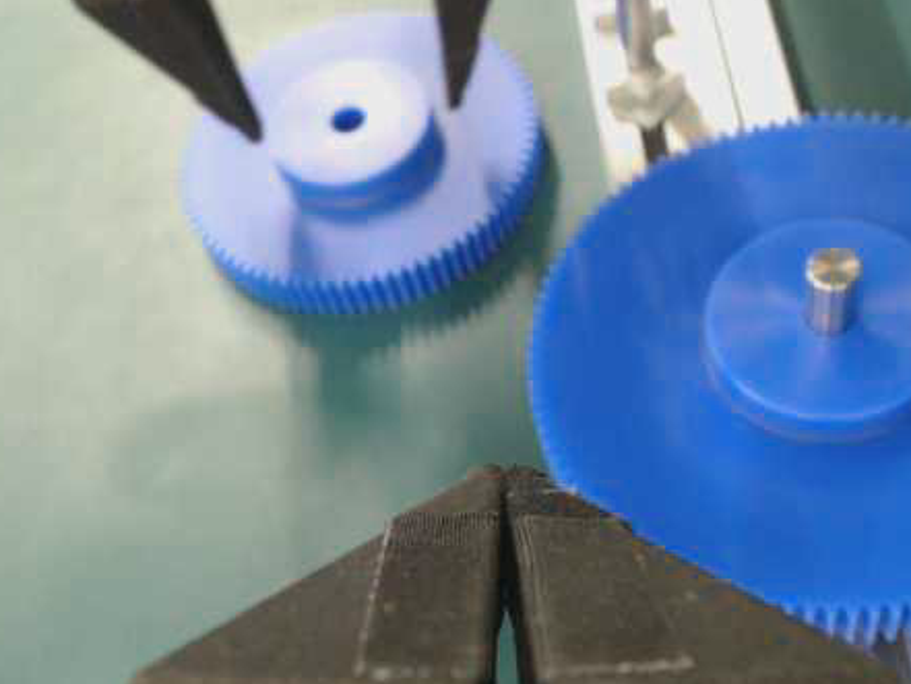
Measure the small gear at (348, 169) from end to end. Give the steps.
Actual span ≈ 11.6 cm
Edge pixels: (199, 230), (532, 96)
Span in the image = √((532 − 199)² + (230 − 96)²) = 359 px
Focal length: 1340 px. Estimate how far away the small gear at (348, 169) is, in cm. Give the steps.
Depth = focal length × actual span ÷ span in the image = 1340 × 11.6 ÷ 359 = 43.3 cm
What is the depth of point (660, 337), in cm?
33.3
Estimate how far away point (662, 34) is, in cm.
42.8
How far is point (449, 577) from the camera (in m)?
0.117
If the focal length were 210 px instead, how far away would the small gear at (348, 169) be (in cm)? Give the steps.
Depth = focal length × actual span ÷ span in the image = 210 × 11.6 ÷ 359 = 6.8 cm
